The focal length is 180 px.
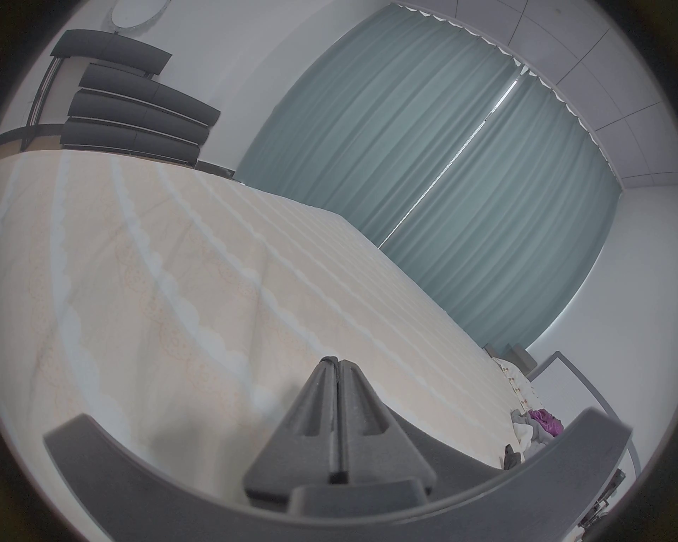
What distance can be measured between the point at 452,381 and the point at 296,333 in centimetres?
34.0

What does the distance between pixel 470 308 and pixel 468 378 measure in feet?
3.800

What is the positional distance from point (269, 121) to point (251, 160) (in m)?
0.432

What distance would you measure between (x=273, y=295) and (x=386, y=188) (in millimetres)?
1369

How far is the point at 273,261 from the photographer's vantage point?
230 millimetres

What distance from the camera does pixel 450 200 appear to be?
1.166 meters

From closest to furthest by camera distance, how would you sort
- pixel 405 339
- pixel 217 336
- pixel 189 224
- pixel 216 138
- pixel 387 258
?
pixel 217 336 → pixel 189 224 → pixel 405 339 → pixel 387 258 → pixel 216 138

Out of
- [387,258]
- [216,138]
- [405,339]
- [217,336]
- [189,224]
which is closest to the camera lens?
[217,336]

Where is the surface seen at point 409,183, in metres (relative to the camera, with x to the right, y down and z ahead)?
(0.527, -0.659, 1.241)

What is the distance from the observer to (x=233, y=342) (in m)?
0.113

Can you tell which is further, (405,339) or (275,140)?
(275,140)

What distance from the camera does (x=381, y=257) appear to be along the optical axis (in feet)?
2.945

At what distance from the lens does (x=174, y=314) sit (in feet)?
0.311

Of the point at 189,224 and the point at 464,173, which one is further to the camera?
the point at 464,173

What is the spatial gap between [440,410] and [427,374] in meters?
0.065

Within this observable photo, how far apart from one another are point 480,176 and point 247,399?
5.425ft

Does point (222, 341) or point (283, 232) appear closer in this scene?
point (222, 341)

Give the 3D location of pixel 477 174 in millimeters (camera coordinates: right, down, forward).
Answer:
(1022, -717, 1052)

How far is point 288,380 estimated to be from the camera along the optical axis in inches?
4.62

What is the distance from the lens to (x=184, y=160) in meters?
1.107

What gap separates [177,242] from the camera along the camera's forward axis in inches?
5.39

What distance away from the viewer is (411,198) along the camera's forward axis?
1255 mm

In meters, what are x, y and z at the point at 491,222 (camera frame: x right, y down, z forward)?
(1.130, -0.366, 1.092)
